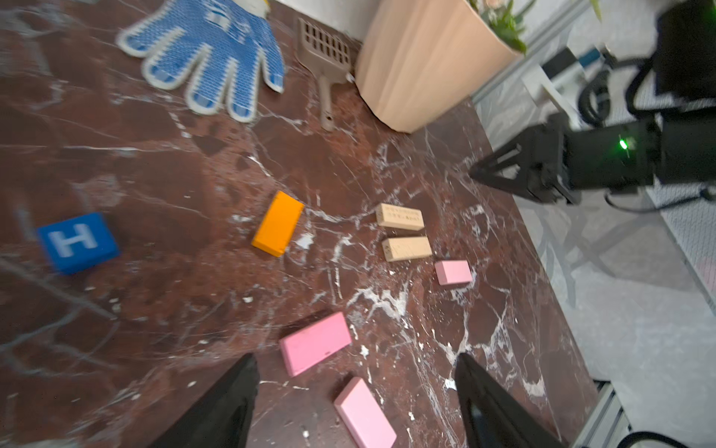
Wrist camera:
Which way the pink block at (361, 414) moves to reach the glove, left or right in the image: left.
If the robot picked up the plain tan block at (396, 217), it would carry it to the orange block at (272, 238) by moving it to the left in the frame.
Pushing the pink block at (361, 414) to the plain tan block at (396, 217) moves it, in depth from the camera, farther
